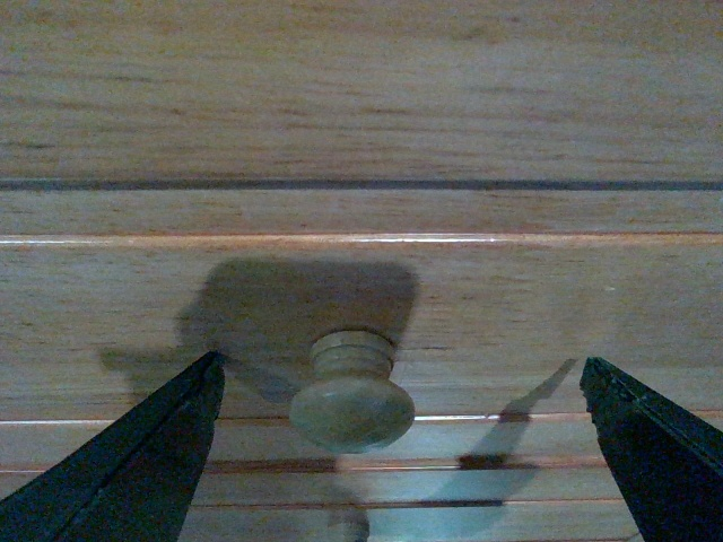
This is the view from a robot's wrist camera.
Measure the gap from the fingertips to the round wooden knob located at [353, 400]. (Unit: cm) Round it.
About 2 cm
